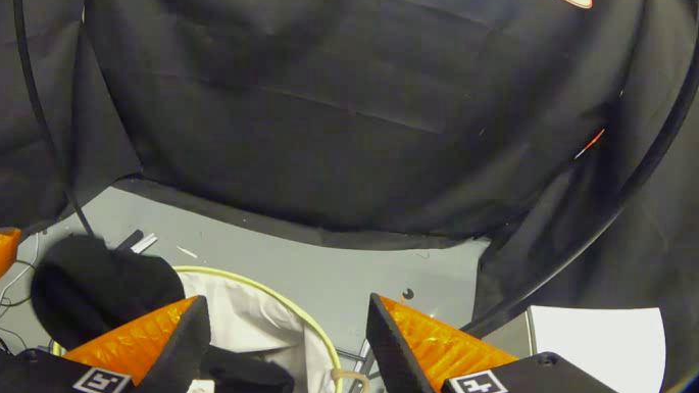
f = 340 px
1. Camera-to-spot at pixel (521, 362) range? No need to be exact.
84 millimetres.
2. Camera-to-spot at pixel (249, 107) range? No need to be exact.
834 millimetres.
3. Camera-to-spot at pixel (78, 41) range? No need to be exact.
610 millimetres.
4. Camera-to-spot at pixel (454, 364) range? No need to be exact.
97 millimetres.
5. Camera-to-spot at pixel (342, 38) range? No need to be exact.
723 millimetres.
